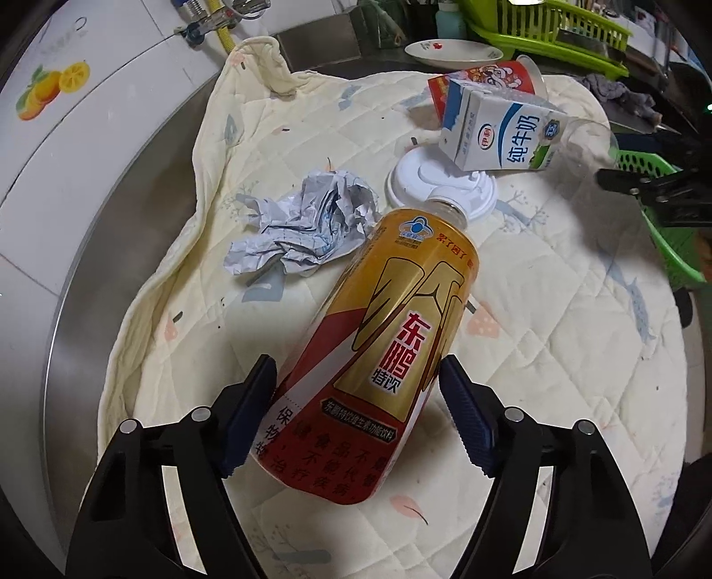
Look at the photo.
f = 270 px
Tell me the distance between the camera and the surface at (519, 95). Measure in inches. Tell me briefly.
5.8 inches from the camera.

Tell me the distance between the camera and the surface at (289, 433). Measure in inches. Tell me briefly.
3.3 inches from the camera.

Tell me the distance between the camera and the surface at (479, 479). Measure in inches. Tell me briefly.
4.7 inches from the camera.

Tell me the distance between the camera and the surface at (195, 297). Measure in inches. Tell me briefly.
8.9 inches from the camera.

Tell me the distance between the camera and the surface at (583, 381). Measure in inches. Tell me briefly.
4.9 inches from the camera.

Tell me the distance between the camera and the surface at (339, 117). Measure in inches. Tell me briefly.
12.0 inches from the camera.

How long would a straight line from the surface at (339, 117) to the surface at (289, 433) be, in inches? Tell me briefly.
Around 13.7 inches, point to point.

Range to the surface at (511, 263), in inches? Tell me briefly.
Roughly 6.8 inches from the viewpoint.

